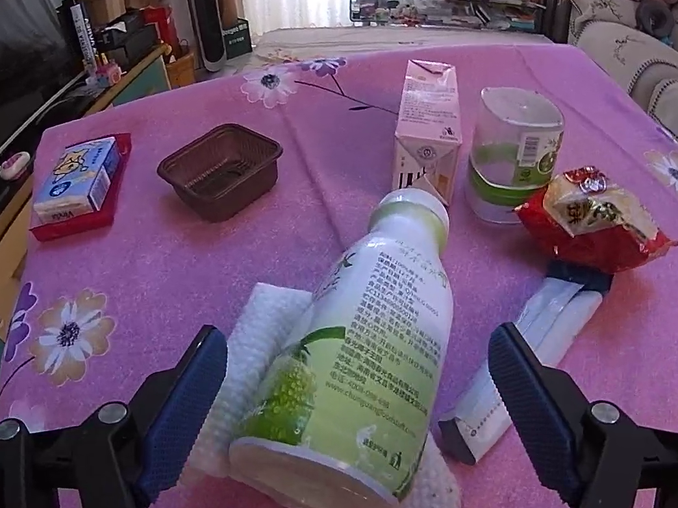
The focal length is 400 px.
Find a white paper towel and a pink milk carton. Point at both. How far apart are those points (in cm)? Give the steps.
White paper towel: pixel (259, 341), depth ≈ 14.4 cm
Pink milk carton: pixel (428, 133), depth ≈ 22.0 cm
Gap in the image plane ≈ 12.4 cm
Depth gap = 22.0 - 14.4 = 7.6 cm
Total distance = sqrt(gap in the image plane^2 + depth gap^2) = sqrt(12.4^2 + 7.6^2) = 14.5 cm
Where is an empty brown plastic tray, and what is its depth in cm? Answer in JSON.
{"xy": [220, 172], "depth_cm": 28.2}
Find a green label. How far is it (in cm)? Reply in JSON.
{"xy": [542, 157], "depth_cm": 20.3}
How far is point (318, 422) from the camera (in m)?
0.091
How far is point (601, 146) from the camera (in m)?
0.300
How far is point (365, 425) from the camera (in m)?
0.095
